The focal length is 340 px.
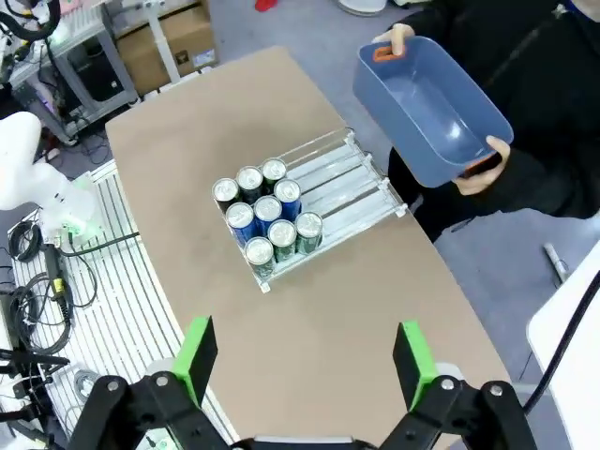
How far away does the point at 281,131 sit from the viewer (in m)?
0.847

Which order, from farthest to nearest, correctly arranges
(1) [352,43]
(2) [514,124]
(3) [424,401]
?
(1) [352,43] → (2) [514,124] → (3) [424,401]

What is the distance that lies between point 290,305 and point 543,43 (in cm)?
71.9

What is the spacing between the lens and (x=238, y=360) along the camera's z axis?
0.670 metres

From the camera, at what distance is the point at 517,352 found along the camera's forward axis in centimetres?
153.7

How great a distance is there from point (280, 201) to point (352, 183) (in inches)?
9.26

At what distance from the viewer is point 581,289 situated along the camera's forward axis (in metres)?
0.731

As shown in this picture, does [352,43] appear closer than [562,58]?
No

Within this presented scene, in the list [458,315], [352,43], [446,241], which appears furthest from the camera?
[352,43]

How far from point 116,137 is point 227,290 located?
1.814 feet

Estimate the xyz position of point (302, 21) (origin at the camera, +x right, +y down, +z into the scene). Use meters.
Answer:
(0.024, -1.595, 2.183)

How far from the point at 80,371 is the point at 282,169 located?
0.776 metres

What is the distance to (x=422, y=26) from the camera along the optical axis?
1.890ft

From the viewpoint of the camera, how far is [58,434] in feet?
2.255

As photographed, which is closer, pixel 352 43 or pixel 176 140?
pixel 176 140

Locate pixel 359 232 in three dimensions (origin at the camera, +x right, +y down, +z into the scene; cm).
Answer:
(13.8, -0.4, 76.1)

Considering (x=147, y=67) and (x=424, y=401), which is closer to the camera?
(x=424, y=401)

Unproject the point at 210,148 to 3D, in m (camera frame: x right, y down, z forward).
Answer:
(-0.227, -0.219, 0.829)

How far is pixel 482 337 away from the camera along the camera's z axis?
2.263ft

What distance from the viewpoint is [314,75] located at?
2017mm

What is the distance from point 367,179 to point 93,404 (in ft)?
2.563

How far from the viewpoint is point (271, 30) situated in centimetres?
214.4

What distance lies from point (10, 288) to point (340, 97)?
6.525 feet
